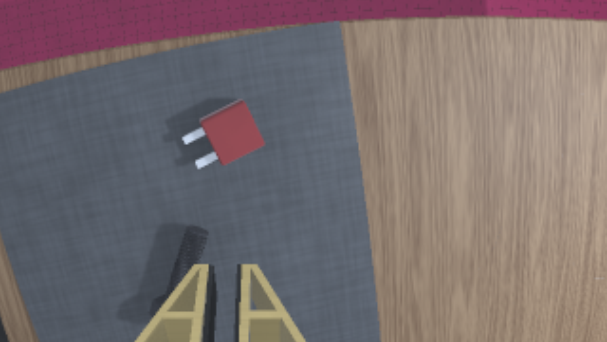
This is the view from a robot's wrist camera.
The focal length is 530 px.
Query: Does reaching the bolt at (x=184, y=263) mean moving the hand left or right? Answer in JSON.
Result: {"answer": "left"}
Query: By how much should the gripper move forward to bring its tips level with the bolt at (x=184, y=263)? [cm] Answer in JSON.
Result: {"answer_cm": 21.3}
Query: Is pixel (x=88, y=73) on the gripper's right or left side? Answer in JSON.
Result: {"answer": "left"}
Query: How far do the fingertips need to slide left or right to match up with pixel (x=520, y=141)? [cm] Answer in JSON. Count left as positive.
Result: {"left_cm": -25.6}
Query: Am I, at my fingertips, closer than 50 centimeters to the plug at (x=228, y=133)? Answer in JSON.
Result: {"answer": true}
